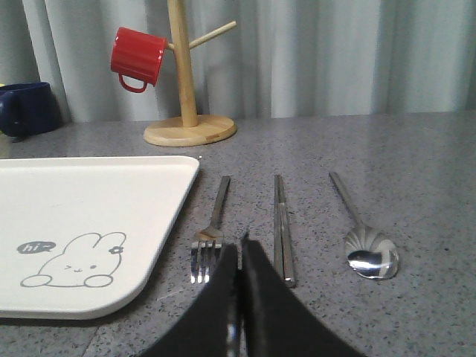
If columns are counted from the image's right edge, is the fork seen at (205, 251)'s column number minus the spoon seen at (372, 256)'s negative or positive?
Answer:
positive
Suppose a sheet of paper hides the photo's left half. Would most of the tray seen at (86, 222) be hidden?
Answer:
yes
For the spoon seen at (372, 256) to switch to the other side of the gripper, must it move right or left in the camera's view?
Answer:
left
